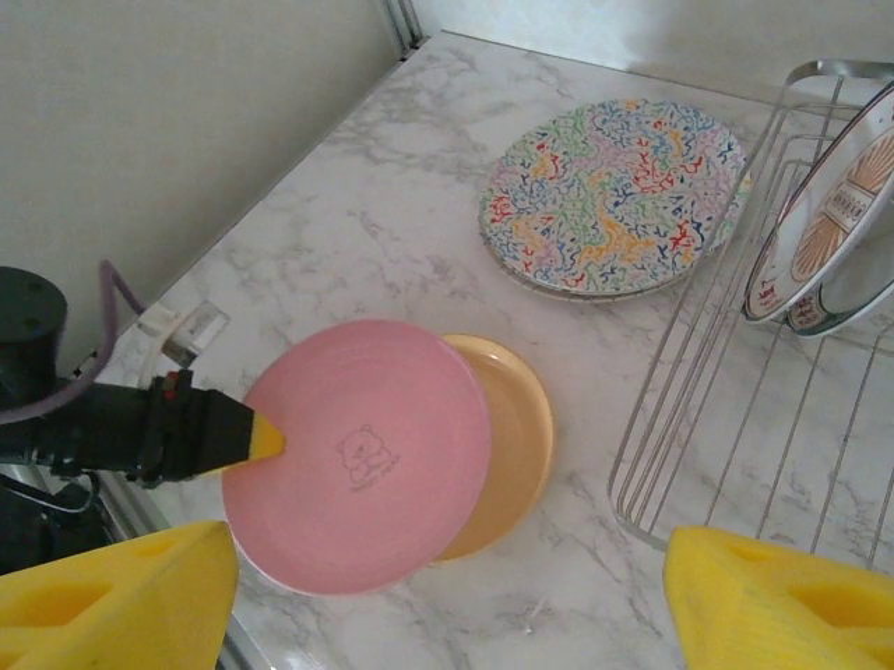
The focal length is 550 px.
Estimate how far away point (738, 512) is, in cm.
38.6
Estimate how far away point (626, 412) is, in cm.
44.6
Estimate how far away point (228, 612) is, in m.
0.093
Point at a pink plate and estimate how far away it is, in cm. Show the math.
Pixel: (377, 404)
Edge pixels: (318, 594), (400, 323)
Apparent size = √((400 − 318)² + (594 − 323)²) = 283 px
Physical size ≈ 19.6 cm
Depth = focal length × physical size ÷ apparent size = 550 × 19.6 ÷ 283 = 38.1 cm
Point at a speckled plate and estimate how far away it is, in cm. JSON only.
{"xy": [604, 203], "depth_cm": 54.1}
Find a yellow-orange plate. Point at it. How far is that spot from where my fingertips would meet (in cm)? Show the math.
Where the fingertips would meet: pixel (450, 551), depth ≈ 9.3 cm
Yellow-orange plate: pixel (513, 390), depth ≈ 46.7 cm
Forward = object depth − fingertip depth = 46.7 − 9.3 = 37.4 cm
Right of the fingertips ≈ 5.6 cm
Down from the fingertips ≈ 0.7 cm
Distance = √(forward² + right² + down²) = √(37.4² + 5.6² + 0.7²) = 37.8 cm
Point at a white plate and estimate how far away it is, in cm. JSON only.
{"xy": [845, 191], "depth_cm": 38.1}
